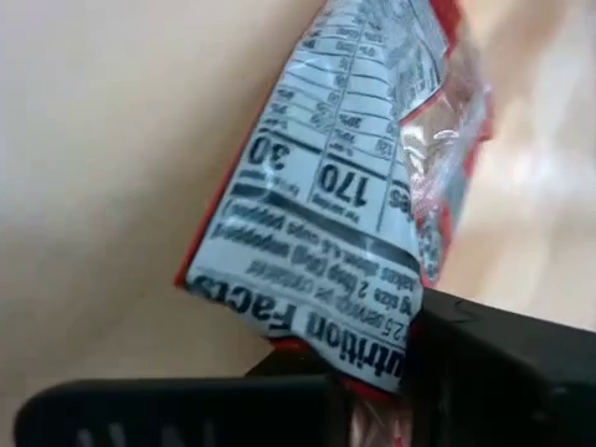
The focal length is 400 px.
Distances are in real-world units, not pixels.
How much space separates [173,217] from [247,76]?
0.051 m

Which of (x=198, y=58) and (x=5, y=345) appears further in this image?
(x=198, y=58)

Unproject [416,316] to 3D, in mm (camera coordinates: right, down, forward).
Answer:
(22, 17, 72)

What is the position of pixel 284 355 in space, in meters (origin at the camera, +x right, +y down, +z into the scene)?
(-0.002, 0.021, 0.064)

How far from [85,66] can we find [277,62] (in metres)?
0.060

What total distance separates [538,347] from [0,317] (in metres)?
0.091

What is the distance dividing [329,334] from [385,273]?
0.048 feet

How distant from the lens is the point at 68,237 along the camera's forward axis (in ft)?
0.288

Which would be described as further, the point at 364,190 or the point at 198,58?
the point at 198,58

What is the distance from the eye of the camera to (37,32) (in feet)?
0.294

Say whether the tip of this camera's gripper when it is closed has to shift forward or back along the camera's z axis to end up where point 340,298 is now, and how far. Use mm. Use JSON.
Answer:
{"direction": "back", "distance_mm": 41}

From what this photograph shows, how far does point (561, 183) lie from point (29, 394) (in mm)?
312

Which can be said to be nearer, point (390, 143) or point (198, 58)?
point (390, 143)

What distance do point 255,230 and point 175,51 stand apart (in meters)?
0.068

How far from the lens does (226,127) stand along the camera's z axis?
117 millimetres

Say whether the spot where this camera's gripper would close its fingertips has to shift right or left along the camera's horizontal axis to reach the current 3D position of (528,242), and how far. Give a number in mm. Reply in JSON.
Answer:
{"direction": "right", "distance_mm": 120}

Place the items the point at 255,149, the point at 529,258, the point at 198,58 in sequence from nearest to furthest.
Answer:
the point at 255,149, the point at 198,58, the point at 529,258

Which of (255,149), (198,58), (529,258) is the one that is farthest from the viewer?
(529,258)

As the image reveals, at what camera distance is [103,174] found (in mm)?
94

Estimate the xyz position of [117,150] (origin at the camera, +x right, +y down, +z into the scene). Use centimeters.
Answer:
(-4.2, -1.7, 9.7)

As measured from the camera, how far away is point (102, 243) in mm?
92

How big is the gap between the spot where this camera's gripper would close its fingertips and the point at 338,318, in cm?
4.3

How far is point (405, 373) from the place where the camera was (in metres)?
0.063

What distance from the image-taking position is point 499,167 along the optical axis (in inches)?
8.51

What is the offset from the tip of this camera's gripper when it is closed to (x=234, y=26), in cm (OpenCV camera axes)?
(-3.8, -8.0, 1.6)

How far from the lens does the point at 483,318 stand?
63 millimetres

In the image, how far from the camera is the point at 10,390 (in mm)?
78
